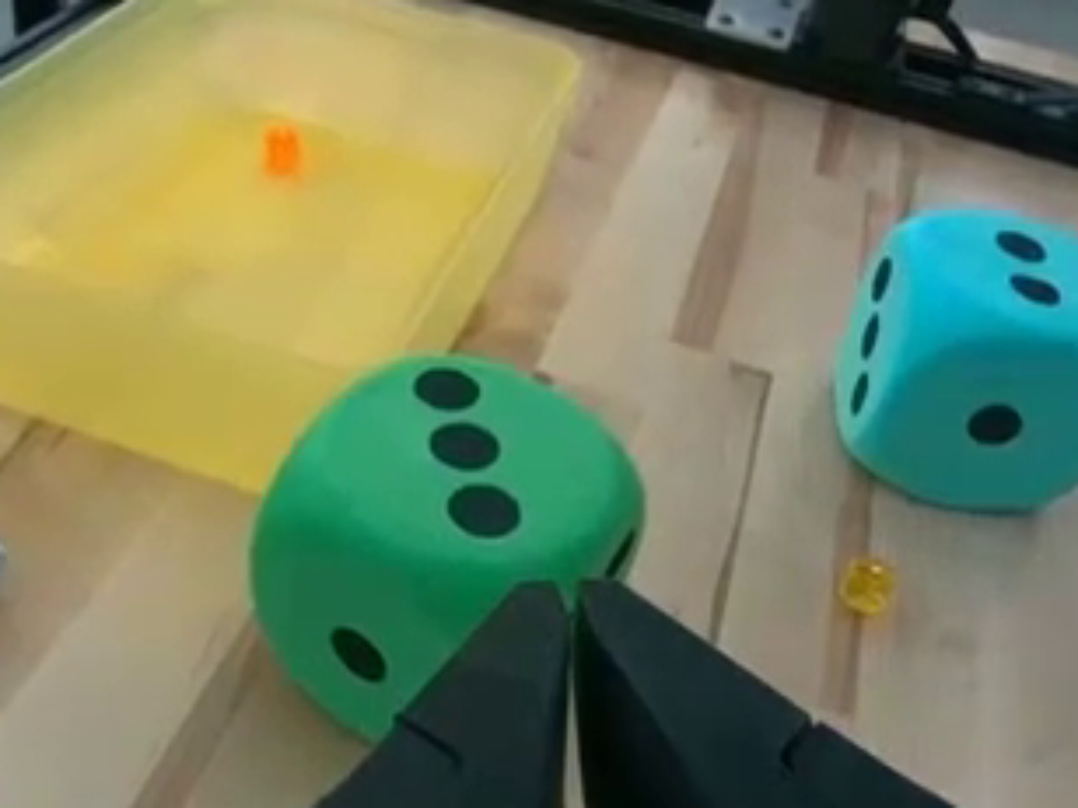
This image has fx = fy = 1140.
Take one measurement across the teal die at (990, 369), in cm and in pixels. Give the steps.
Physical span ≈ 10.3 cm
Opposite edges: (952, 505), (1033, 223)
Span in the image = √((1033 - 952)² + (505 - 223)²) = 293 px
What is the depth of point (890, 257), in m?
0.399
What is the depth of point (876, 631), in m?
0.351
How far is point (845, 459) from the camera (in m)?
0.413
